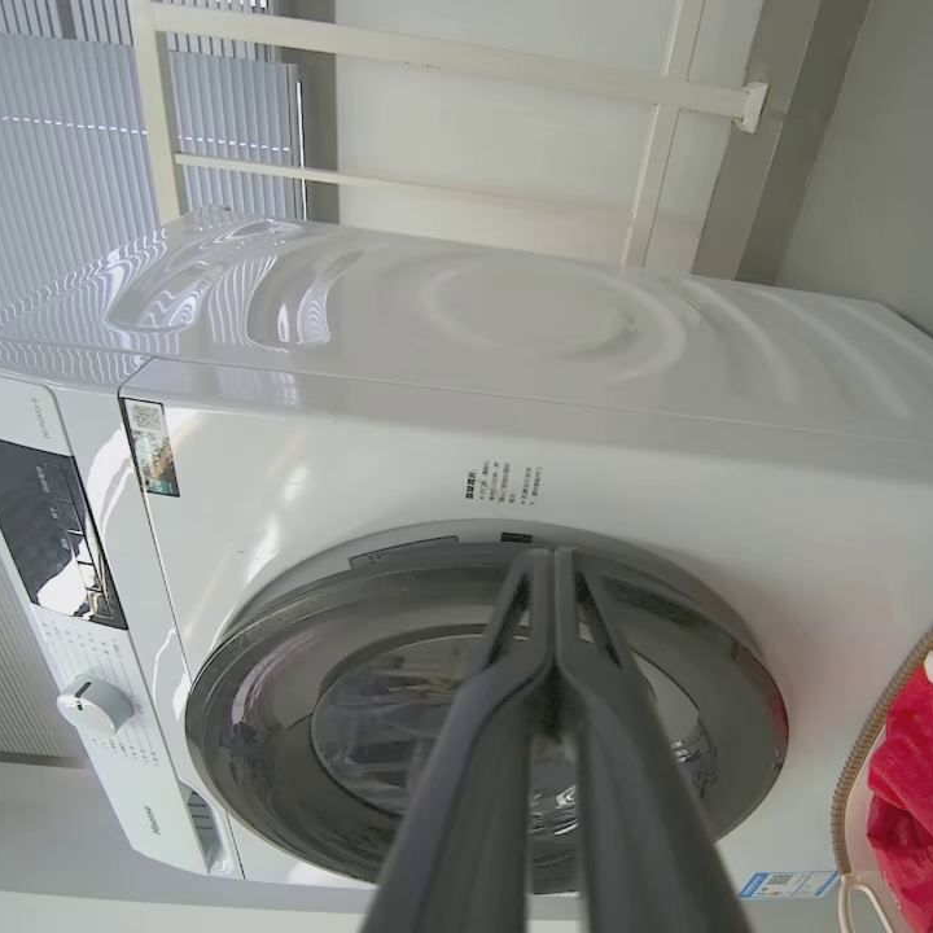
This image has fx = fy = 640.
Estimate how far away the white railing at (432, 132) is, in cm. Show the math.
Real span ≈ 87.4 cm
Edge pixels: (148, 132), (673, 132)
Apparent span = 673 - 148 = 525 px
Distance from the camera = focal length * real span / apparent span = 640 * 87.4 / 525 = 106.5 cm
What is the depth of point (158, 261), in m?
0.567
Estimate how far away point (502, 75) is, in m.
1.080
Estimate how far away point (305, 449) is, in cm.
39.6
